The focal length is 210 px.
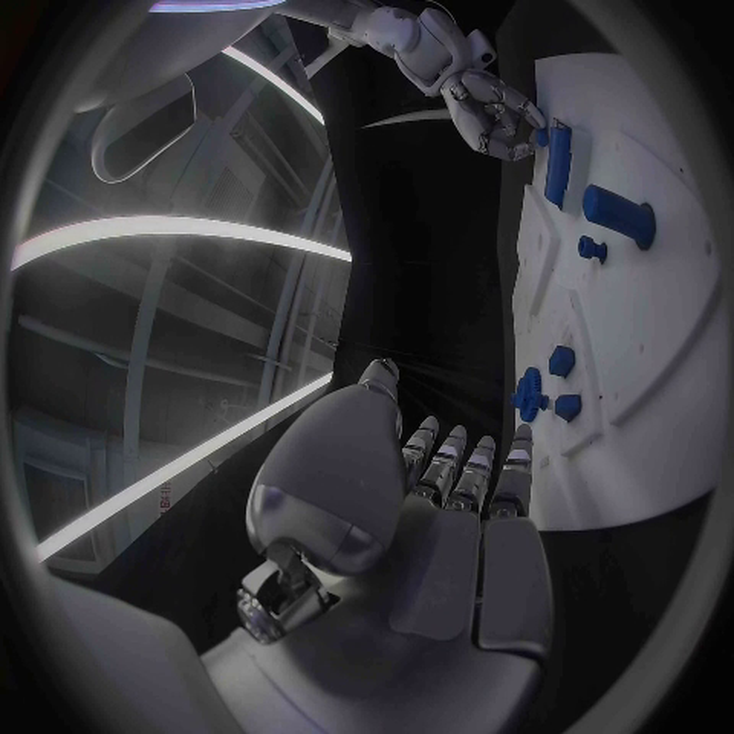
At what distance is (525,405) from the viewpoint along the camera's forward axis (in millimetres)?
223

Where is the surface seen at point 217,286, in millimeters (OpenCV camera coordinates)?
(-1591, -679, 1769)

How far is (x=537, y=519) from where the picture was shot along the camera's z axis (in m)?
0.151

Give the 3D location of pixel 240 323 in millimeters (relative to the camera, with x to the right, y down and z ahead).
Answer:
(-1452, -400, 2054)

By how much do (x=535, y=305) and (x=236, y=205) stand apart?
2934 millimetres

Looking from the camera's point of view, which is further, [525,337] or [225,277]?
[225,277]

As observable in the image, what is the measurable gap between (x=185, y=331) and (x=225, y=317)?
0.449 m

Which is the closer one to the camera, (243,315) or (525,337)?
(525,337)

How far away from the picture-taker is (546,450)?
0.168 m

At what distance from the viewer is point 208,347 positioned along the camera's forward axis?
6.063 feet

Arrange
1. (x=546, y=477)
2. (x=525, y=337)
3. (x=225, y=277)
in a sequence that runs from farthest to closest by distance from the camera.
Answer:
1. (x=225, y=277)
2. (x=525, y=337)
3. (x=546, y=477)

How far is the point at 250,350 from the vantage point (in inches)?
88.72

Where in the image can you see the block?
(558, 161)

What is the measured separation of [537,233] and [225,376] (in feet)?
8.726

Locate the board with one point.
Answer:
[659, 352]

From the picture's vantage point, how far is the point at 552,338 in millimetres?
180

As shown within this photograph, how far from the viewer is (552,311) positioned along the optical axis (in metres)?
0.184

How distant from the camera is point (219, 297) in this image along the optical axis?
70.99 inches

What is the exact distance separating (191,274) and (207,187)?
89.8 centimetres
